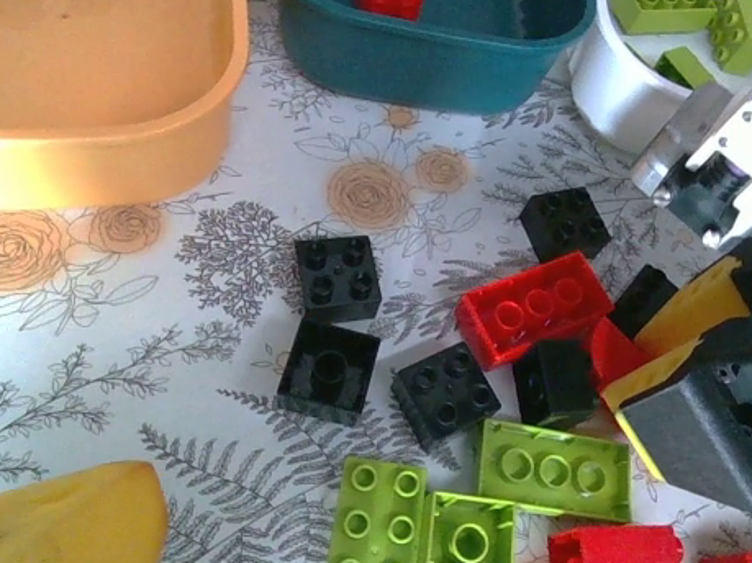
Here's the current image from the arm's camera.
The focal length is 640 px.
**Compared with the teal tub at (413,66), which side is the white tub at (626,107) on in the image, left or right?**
Right.

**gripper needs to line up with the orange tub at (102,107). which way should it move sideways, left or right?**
Left.

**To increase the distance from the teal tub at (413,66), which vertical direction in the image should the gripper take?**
Down.

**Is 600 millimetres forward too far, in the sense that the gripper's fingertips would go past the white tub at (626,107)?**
Yes.

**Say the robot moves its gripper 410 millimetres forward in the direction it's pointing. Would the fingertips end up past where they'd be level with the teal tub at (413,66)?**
Yes.

